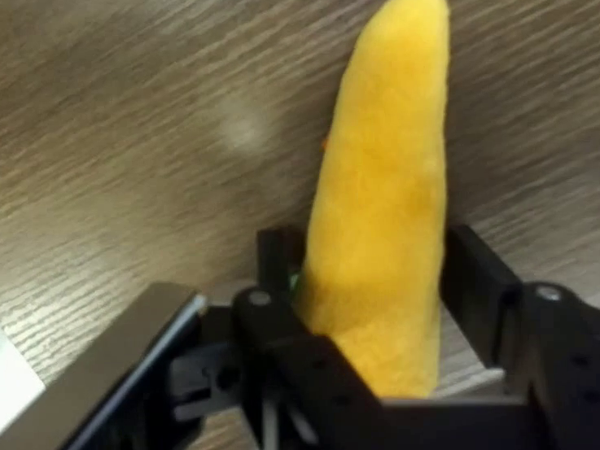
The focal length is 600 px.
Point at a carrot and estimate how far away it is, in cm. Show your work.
Location: (385, 164)
Edge pixels: (318, 183), (447, 190)
Span in pixels = sqrt((447 - 318)**2 + (190 - 183)**2) = 129 px
Physical span ~ 3.3 cm
Depth = focal length * physical span / span in pixels = 600 * 3.3 / 129 = 15.3 cm
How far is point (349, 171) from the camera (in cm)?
15.3
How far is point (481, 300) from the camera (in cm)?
13.9
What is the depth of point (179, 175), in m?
0.18
